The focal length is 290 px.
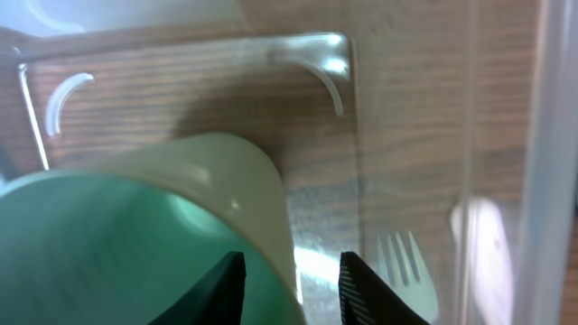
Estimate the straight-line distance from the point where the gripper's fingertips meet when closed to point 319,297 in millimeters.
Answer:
77

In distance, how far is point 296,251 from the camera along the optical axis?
15.3 centimetres

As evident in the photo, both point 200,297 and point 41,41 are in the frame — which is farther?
point 41,41

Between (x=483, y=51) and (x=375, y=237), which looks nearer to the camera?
(x=483, y=51)

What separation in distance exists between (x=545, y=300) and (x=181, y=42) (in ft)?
0.721

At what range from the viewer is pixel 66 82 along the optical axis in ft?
0.468

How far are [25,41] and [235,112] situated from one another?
0.106 meters

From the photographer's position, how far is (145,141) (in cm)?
14.6

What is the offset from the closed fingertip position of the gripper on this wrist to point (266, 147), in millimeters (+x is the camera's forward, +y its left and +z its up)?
(47, 9, 41)

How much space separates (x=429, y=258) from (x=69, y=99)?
0.198 metres

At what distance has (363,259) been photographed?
150mm

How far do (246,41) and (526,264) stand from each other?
0.174 metres

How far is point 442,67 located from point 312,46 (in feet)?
0.190

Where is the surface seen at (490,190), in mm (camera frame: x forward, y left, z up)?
(138, -97, -14)

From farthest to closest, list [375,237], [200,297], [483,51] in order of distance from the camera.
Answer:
[375,237]
[483,51]
[200,297]

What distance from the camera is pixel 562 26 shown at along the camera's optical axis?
0.121m

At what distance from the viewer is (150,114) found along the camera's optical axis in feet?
0.469

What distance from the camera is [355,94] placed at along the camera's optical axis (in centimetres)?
13.3

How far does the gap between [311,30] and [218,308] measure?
11.3 centimetres

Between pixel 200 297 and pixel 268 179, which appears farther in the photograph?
pixel 268 179

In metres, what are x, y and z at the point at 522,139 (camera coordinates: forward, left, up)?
(0.132, -0.107, 0.010)

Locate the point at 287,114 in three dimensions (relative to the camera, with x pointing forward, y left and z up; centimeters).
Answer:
(13.8, -0.1, 2.2)

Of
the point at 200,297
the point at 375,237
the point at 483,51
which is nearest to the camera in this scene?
the point at 200,297

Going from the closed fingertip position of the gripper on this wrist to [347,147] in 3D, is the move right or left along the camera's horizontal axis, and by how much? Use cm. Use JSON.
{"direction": "right", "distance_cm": 2.9}

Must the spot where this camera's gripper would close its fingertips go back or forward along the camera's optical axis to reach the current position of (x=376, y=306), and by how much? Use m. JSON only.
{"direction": "back", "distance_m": 0.034}

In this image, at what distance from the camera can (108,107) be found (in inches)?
5.67

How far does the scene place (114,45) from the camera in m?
0.136
